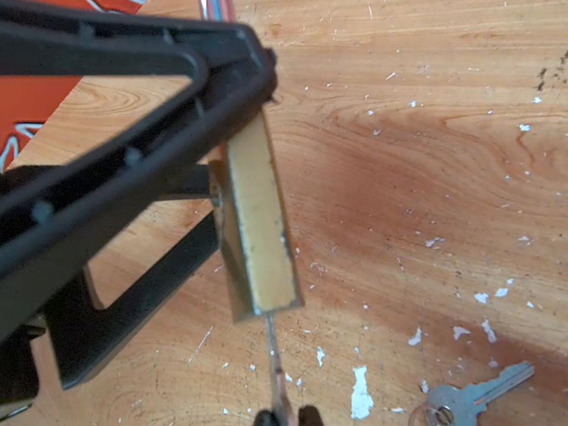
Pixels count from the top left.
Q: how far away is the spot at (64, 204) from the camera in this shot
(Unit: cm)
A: 6.1cm.
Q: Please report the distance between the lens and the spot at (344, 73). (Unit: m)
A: 0.289m.
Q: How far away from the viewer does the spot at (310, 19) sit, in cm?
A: 34.9cm.
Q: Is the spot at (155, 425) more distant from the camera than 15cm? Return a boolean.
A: True
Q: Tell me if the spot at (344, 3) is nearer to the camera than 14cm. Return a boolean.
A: False
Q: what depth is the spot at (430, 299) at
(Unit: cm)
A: 18.1cm.
